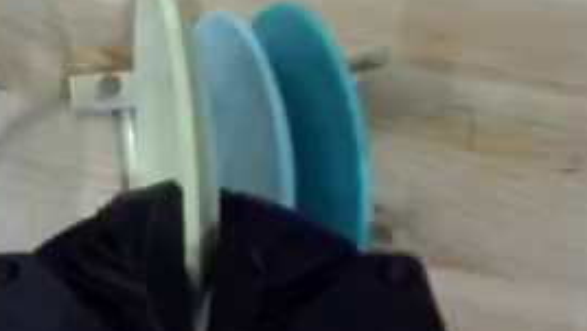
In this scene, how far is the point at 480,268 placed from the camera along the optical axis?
0.391 m

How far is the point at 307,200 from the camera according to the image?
0.878ft

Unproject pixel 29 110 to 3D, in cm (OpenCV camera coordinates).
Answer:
(-11.3, -2.3, 33.2)

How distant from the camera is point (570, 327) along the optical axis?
40.5 cm

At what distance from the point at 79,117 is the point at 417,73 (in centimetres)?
15.6

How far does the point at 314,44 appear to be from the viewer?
0.854 ft

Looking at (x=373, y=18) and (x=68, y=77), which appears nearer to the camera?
(x=68, y=77)

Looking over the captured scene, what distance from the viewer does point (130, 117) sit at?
0.335 m

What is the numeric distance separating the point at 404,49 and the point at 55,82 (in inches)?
6.29

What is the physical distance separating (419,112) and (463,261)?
0.239 feet

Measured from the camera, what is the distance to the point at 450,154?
0.386 m

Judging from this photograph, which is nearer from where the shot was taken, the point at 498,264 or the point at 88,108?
the point at 88,108

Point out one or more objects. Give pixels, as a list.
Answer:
- cream plate (163, 119)

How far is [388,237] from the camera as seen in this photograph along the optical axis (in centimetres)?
37.8

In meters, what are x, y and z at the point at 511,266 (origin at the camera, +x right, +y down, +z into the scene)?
(0.101, 0.047, 0.396)

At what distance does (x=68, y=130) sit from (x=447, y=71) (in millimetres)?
177

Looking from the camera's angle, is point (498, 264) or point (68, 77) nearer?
point (68, 77)

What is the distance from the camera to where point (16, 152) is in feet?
1.086
